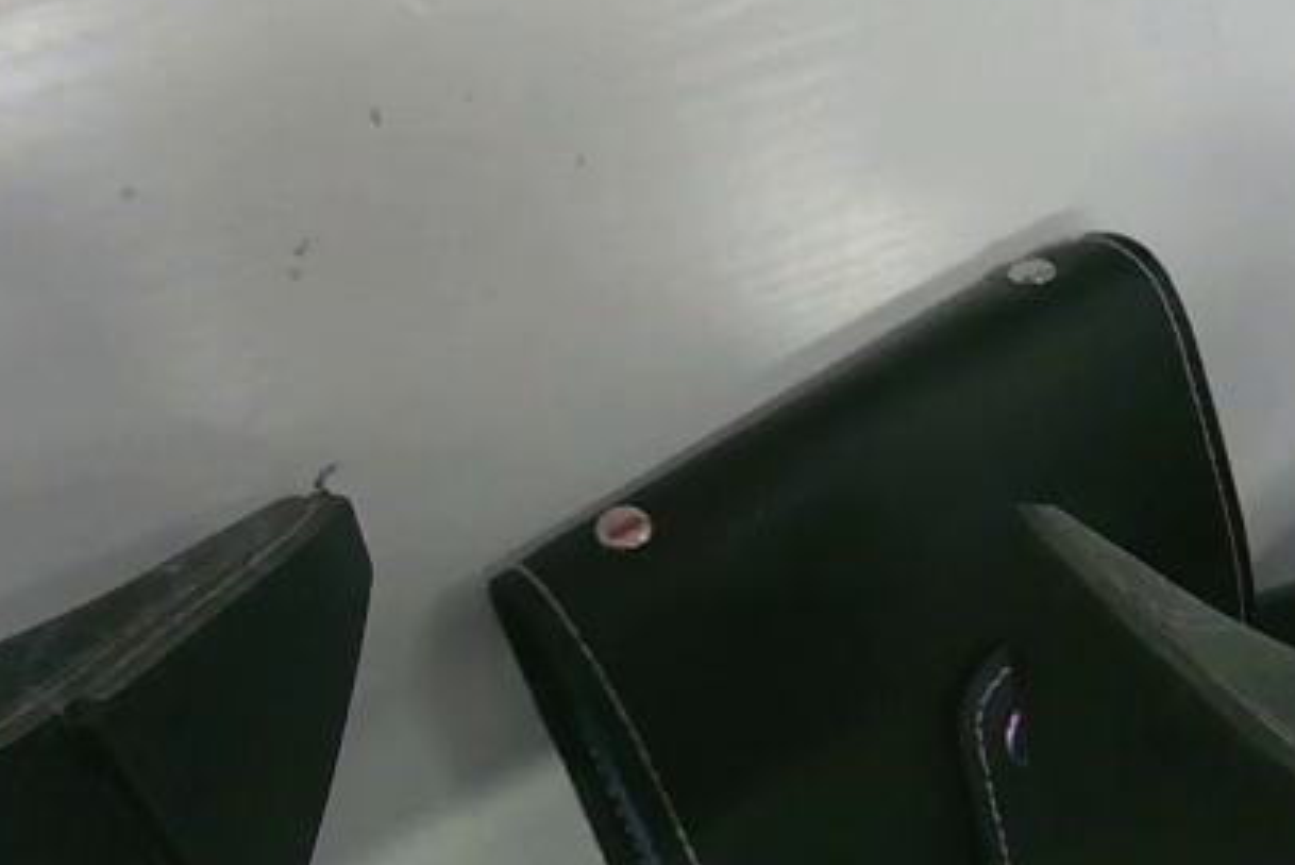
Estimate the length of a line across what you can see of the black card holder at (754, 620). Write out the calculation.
True size: about 7.0 cm
Edges: (778, 402), (1025, 816)
Apparent size = sqrt((1025 - 778)^2 + (816 - 402)^2) = 482 px
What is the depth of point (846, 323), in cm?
19.5
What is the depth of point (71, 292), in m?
0.143
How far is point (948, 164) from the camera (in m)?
0.201
